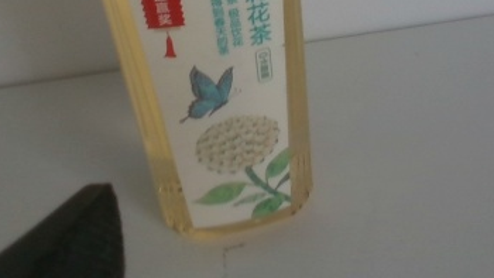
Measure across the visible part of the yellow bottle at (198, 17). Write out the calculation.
Physical span ≈ 6.3 cm
Edges: (110, 24), (300, 11)
Apparent span = √((300 - 110)² + (24 - 11)²) = 190 px
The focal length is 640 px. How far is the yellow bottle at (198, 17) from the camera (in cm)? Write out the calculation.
Distance = focal length × physical span / apparent span = 640 × 6.3 / 190 = 21.2 cm
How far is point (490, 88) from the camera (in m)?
0.317
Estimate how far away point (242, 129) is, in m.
0.230
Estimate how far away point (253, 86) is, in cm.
22.1
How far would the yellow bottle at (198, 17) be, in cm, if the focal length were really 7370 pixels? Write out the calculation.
Distance = focal length × physical span / apparent span = 7370 × 6.3 / 190 = 244.4 cm
